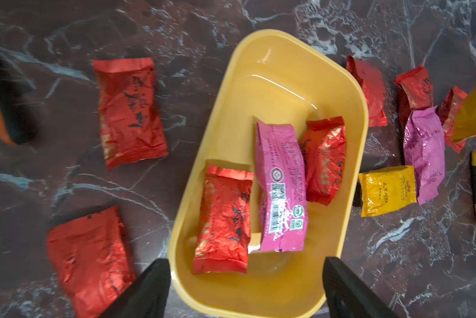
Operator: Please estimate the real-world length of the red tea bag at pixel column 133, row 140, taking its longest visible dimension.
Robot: Around 0.095 m
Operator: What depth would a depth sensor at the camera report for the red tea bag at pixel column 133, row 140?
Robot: Around 0.178 m
